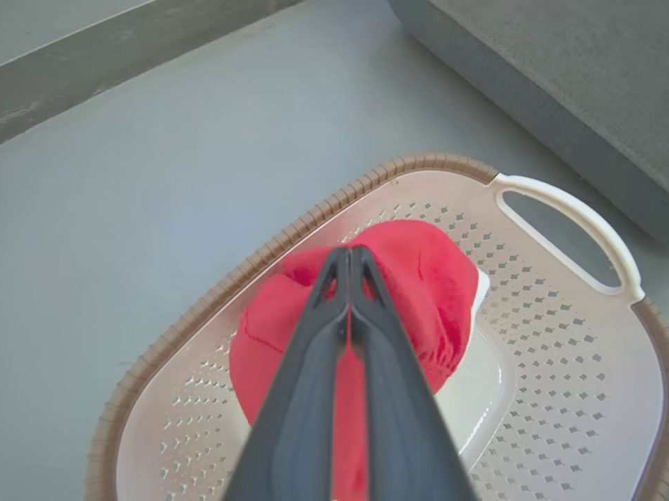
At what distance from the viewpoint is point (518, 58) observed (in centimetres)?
28.9

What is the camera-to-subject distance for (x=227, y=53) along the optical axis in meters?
0.46

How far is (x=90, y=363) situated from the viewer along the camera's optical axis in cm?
29.4

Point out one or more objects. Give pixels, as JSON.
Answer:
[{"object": "basket", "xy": [587, 389]}]

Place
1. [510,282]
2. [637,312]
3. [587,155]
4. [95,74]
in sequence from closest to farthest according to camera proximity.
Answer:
[637,312]
[510,282]
[587,155]
[95,74]

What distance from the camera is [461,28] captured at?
31.1 cm

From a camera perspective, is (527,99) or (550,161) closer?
(527,99)

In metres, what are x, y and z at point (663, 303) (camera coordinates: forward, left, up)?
(0.370, -0.375, -0.061)

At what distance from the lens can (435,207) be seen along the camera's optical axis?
0.734 feet

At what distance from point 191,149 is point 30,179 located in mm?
173

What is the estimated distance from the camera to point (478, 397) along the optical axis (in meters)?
0.29

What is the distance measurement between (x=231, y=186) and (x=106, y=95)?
0.21 meters

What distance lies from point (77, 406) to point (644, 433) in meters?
0.40

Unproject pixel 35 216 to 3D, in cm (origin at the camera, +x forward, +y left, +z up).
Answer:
(34.2, 31.0, 3.6)

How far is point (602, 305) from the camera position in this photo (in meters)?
0.20

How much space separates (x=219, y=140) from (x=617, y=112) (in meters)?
0.39

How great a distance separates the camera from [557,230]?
0.38m

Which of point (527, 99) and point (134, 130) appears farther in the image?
point (134, 130)
